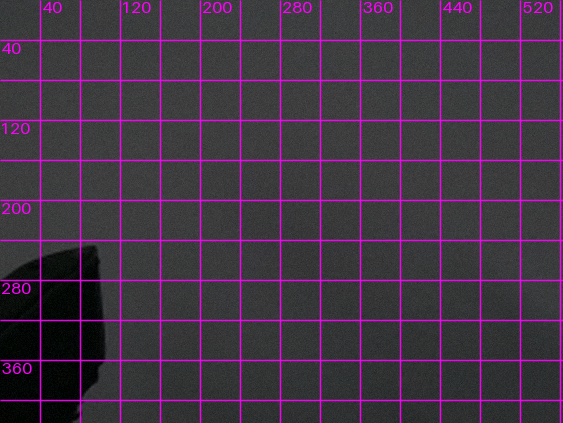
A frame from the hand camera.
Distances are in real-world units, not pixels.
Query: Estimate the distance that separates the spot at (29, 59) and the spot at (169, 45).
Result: In the real scene, the spot at (29, 59) and the spot at (169, 45) are separated by 6.1 cm, point to point.
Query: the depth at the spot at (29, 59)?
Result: The spot at (29, 59) lies at roughly 22.4 cm from the camera.
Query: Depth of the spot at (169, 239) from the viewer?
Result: The spot at (169, 239) sits 16.3 cm from the camera.
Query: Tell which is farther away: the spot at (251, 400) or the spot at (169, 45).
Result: Of the spot at (251, 400) and the spot at (169, 45), the one farther from the camera is the spot at (169, 45).
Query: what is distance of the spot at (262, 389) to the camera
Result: Along the camera's viewing axis, the spot at (262, 389) is 13.3 cm out.
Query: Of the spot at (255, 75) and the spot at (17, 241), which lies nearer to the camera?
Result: Between the spot at (255, 75) and the spot at (17, 241), the one more in the foreground is the spot at (17, 241).
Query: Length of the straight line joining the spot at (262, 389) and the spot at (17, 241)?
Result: The actual distance between the spot at (262, 389) and the spot at (17, 241) is close to 9.4 cm.
